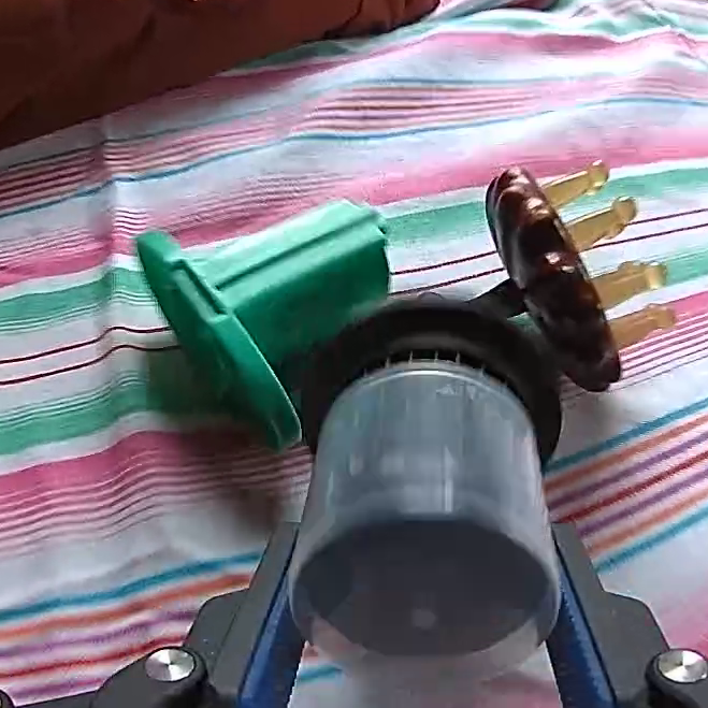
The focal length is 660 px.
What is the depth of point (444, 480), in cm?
9.1
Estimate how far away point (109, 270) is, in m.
0.192
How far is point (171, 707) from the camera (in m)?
0.068
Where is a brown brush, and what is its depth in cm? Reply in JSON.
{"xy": [551, 288], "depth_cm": 15.3}
